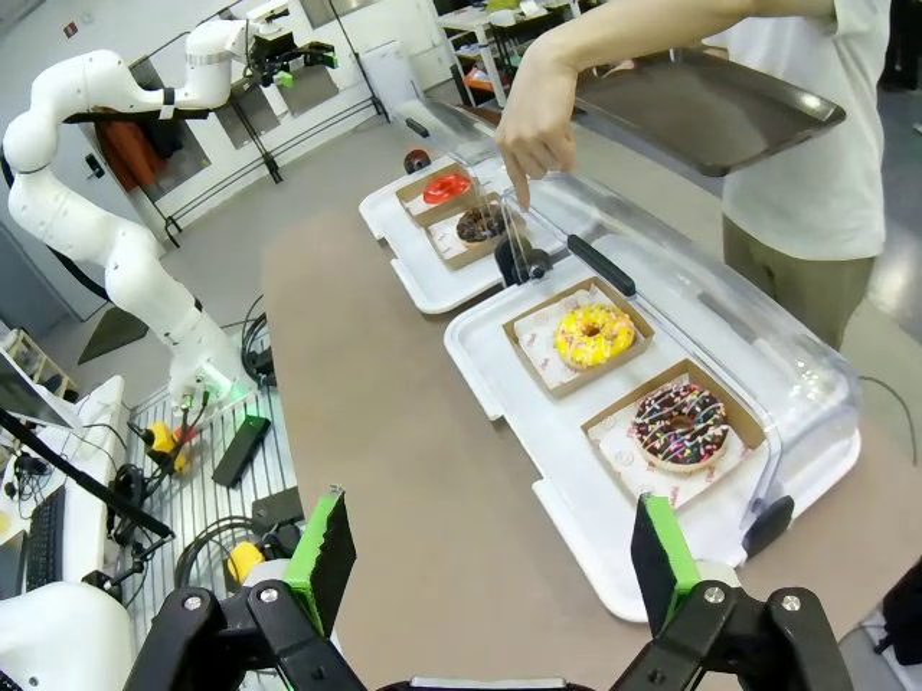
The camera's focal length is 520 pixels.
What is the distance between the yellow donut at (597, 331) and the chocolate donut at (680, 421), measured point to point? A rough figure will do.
17 centimetres
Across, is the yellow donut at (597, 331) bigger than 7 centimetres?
Yes
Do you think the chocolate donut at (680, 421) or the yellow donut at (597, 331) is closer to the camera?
The chocolate donut
